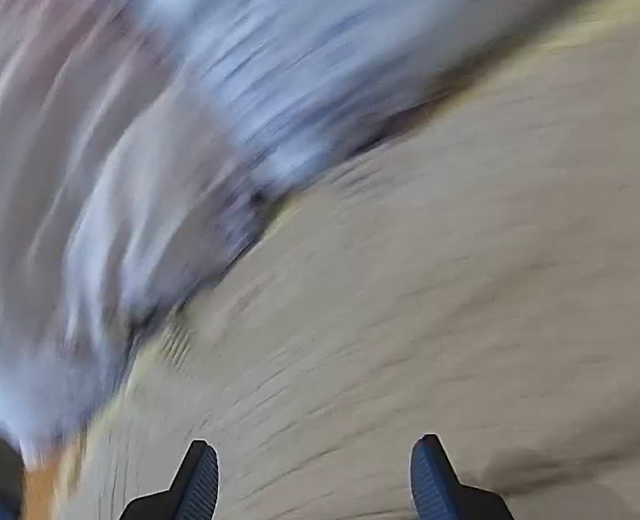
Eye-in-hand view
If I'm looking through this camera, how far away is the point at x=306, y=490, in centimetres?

Approximately 19.0 centimetres.

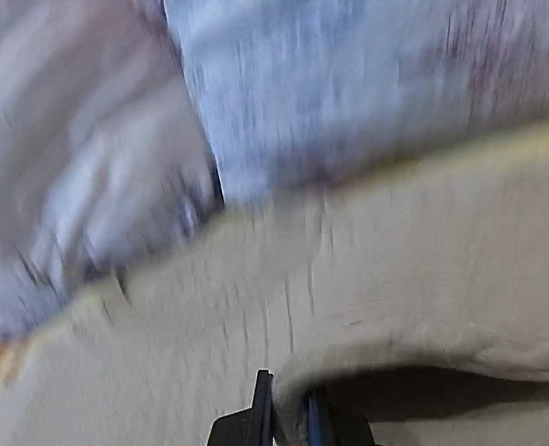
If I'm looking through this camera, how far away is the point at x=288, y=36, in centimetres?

Approximately 21.5 centimetres.

